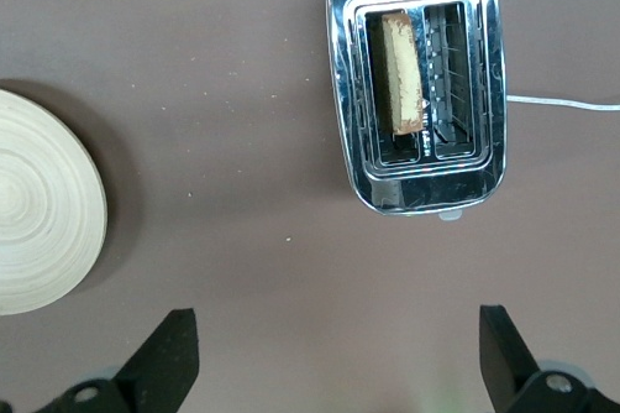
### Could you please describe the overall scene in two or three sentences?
A shiny metallic toaster with a slice of bread in one of its two slots sits on a plain brownish-grey surface, with a white cord running off to the right. A round, pale disc with concentric rings is partly visible on the left, and a few crumbs are scattered across the surface. Two dark gripper fingers reach in from the bottom corners.

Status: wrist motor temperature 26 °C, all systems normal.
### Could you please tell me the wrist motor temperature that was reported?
26 °C

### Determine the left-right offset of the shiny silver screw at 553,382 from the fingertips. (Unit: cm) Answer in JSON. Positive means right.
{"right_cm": 5.0}

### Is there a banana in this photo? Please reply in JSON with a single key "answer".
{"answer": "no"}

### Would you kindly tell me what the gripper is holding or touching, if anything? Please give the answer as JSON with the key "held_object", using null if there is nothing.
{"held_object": null}

